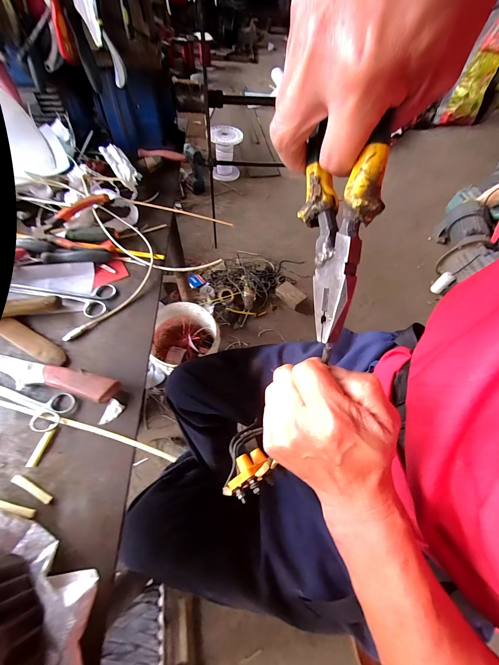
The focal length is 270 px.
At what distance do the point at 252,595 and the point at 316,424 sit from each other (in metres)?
0.297

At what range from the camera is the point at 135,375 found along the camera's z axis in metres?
0.358

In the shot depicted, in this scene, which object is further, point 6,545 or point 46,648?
point 6,545

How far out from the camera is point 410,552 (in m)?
0.187

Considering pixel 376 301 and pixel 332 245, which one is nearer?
pixel 332 245

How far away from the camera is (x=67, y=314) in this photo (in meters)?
0.403

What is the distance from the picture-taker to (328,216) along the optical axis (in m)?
0.183

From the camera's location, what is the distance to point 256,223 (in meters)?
1.586

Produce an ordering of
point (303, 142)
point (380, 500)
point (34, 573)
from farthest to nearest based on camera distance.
point (34, 573) → point (380, 500) → point (303, 142)

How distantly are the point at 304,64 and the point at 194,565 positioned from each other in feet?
1.701

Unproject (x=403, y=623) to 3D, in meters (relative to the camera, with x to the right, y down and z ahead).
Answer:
(0.104, 0.197, 0.182)

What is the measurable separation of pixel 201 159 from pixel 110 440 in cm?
158.7

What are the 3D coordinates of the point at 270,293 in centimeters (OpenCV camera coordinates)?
(9.7, -18.3, 124.4)

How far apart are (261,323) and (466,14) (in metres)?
1.062

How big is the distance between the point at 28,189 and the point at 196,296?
0.728 metres

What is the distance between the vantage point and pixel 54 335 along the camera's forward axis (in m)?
0.385

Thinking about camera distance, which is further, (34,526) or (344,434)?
(34,526)

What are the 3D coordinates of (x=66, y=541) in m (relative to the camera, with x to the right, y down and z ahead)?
(-0.177, 0.202, 0.261)

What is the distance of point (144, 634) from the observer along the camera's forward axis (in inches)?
19.22

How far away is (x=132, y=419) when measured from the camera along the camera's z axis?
329 millimetres

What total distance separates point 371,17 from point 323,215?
0.291ft

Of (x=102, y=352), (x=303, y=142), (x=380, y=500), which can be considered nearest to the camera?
(x=303, y=142)

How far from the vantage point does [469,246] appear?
1151mm
